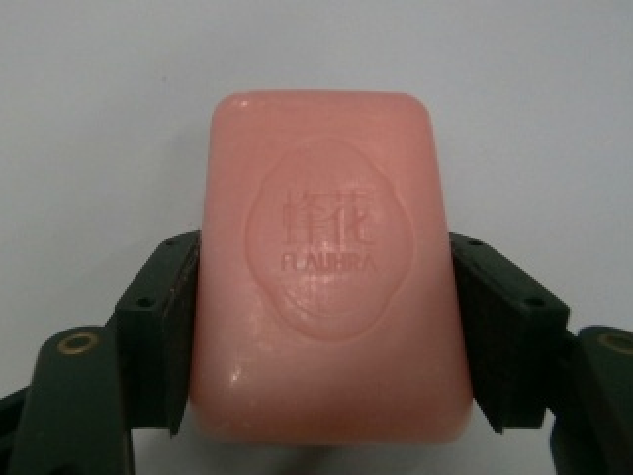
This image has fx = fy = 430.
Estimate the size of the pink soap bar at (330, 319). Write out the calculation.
True size ≈ 6.5 cm
Edges: (330, 92), (330, 442)
Size in pixels = 442 − 92 = 350 px
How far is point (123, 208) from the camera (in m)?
0.124
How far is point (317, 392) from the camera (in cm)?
7.1
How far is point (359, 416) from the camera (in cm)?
7.1
